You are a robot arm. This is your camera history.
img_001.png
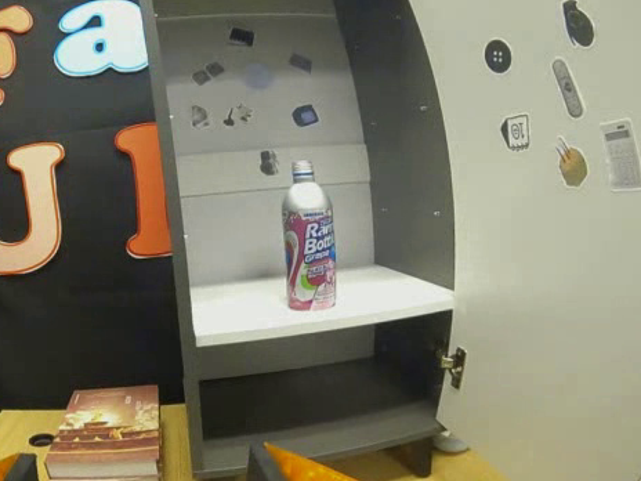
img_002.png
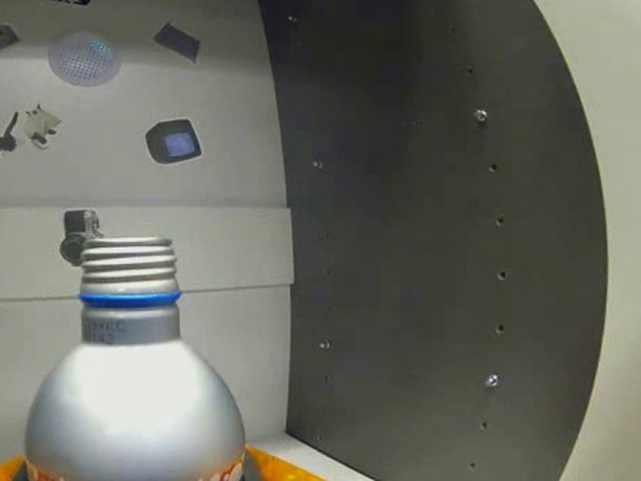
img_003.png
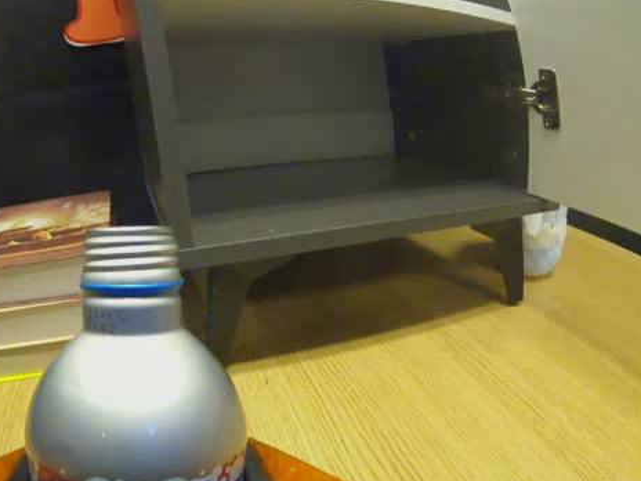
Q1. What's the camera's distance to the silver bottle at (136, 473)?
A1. 0.082 meters

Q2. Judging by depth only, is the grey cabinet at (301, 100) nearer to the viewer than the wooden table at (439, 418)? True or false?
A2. false

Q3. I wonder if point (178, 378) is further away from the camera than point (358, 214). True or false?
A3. false

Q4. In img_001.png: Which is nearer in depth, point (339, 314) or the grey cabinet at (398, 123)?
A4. point (339, 314)

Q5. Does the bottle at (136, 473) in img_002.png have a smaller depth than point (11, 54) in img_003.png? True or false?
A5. true

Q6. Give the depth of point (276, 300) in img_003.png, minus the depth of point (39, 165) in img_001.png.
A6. -0.293 meters

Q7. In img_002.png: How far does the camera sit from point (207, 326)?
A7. 0.337 meters

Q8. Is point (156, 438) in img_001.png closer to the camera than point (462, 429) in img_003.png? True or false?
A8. false

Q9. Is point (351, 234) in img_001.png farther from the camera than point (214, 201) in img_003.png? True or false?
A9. true

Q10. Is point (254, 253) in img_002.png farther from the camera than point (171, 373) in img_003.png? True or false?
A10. true

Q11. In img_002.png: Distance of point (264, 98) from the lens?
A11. 0.405 meters

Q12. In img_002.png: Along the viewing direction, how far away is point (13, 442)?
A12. 0.232 meters

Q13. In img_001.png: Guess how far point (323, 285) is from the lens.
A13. 0.542 meters

